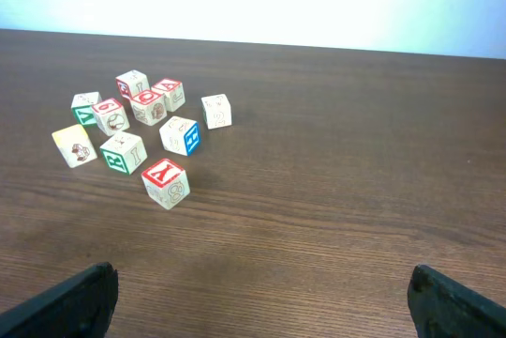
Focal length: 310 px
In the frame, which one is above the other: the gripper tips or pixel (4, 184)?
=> Pixel (4, 184) appears above the gripper tips in the frame.
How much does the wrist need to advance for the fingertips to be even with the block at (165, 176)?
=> 18.0 cm more.
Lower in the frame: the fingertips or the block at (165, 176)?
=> The fingertips are lower in the frame.
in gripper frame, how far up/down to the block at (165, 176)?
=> The gripper should go 5.3 cm down.
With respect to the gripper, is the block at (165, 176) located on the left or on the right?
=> My answer: left.
